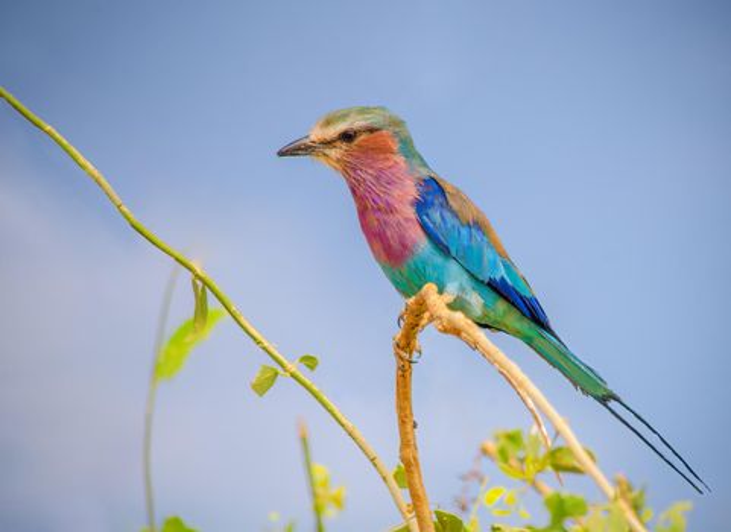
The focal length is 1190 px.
[INFO] true length of the lilac breasted roller: 33.5 cm.
[INFO] the lilac breasted roller depth value: 73.3 cm.
